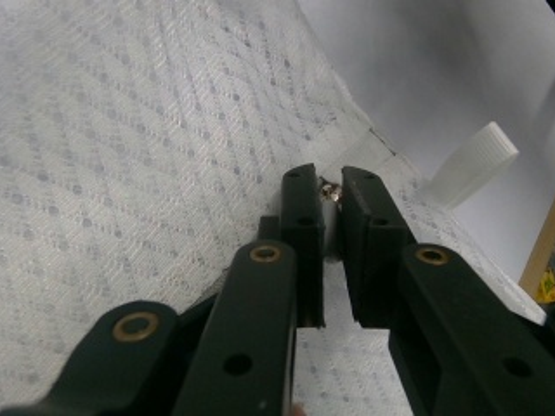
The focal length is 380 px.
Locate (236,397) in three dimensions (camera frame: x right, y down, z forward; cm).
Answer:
(-0.5, 2.3, 4.5)

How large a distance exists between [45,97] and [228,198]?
5.2cm

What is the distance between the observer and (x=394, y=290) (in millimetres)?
82

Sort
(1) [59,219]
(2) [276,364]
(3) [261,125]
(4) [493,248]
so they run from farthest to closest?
1. (4) [493,248]
2. (3) [261,125]
3. (1) [59,219]
4. (2) [276,364]

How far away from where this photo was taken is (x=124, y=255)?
9.7 cm

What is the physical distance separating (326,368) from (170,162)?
77 millimetres

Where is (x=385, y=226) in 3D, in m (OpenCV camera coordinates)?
(0.023, 0.004, 0.078)

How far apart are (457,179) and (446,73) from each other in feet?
0.25

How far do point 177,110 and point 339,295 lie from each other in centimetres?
7.1

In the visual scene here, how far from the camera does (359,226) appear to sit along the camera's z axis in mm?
83

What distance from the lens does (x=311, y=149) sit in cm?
12.3

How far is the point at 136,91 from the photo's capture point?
10.5 cm

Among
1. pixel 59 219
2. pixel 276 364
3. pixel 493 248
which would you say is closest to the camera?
pixel 276 364

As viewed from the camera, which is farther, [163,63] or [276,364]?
[163,63]

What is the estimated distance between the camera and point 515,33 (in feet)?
0.65

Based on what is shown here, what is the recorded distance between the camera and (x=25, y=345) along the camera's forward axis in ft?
0.28

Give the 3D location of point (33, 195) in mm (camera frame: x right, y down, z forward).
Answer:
(-58, -3, 92)

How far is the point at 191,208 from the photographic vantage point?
0.348 feet

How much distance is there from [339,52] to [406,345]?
4.32 inches

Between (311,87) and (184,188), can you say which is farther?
(311,87)

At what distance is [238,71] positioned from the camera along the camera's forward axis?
0.386 ft

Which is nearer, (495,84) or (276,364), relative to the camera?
(276,364)

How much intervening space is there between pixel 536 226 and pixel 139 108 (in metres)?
0.18
